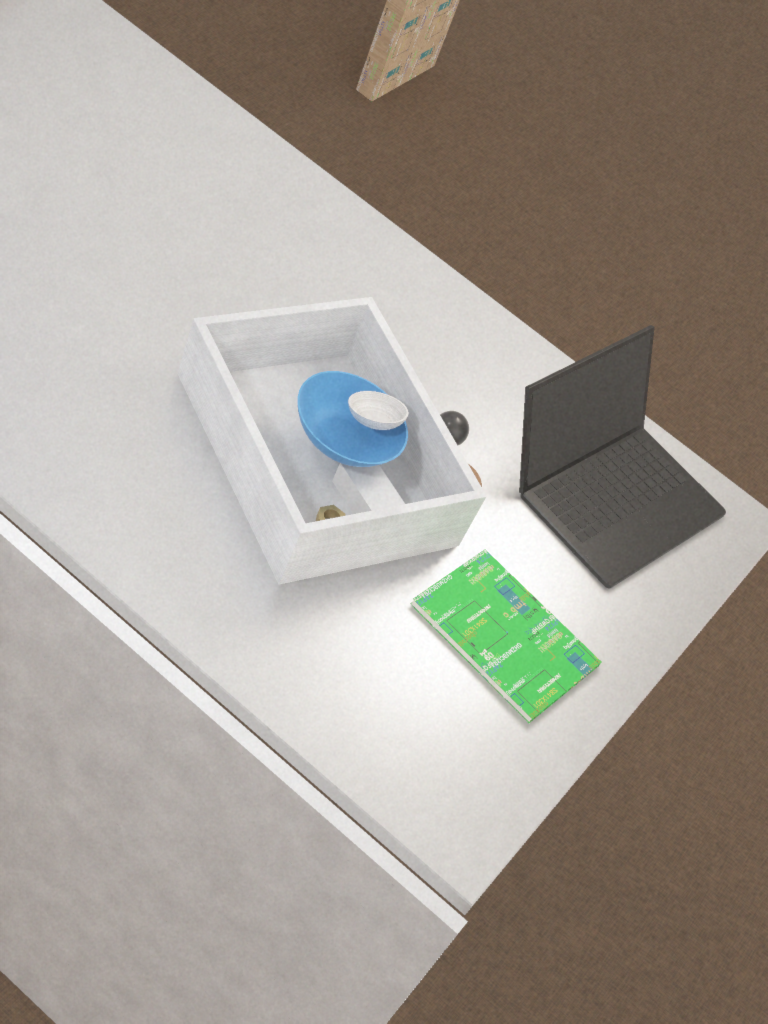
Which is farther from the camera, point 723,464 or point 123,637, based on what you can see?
point 723,464

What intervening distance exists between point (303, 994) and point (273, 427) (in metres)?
0.834

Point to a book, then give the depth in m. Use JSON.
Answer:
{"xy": [506, 634], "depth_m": 2.271}

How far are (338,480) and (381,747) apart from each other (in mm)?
438

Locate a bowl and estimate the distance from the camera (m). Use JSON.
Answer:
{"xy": [377, 410], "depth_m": 2.377}

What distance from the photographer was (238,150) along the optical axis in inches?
109.41

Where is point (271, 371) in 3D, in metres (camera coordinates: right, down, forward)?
(-0.174, -0.218, 2.468)

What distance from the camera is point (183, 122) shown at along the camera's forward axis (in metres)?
2.781

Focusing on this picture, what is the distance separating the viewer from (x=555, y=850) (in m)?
3.050

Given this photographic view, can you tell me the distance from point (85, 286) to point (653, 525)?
3.146ft

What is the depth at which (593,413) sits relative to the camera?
98.62 inches

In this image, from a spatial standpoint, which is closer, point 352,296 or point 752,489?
point 352,296

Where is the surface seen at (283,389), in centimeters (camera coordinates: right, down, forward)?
(-15.5, -18.9, 245.2)

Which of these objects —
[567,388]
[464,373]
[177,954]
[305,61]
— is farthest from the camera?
[305,61]

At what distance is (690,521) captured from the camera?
252.6 centimetres

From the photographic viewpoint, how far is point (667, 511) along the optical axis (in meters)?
2.524

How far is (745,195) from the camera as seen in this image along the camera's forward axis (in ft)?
15.152

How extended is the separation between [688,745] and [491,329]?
1101mm

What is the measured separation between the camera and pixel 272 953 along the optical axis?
2004mm
